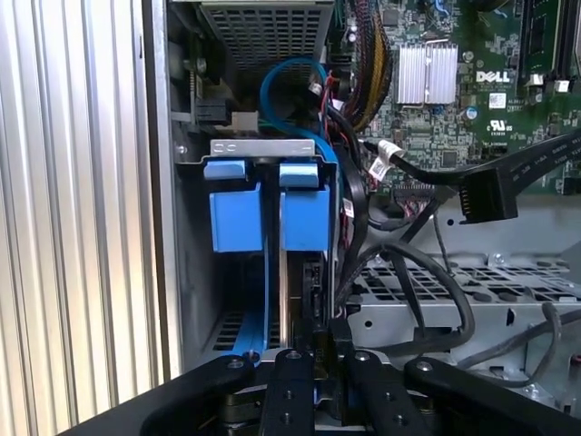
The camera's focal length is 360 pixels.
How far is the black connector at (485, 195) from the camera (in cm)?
9.5
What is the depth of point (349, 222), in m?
0.20
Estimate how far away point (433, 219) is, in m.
0.29
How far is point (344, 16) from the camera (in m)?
0.25
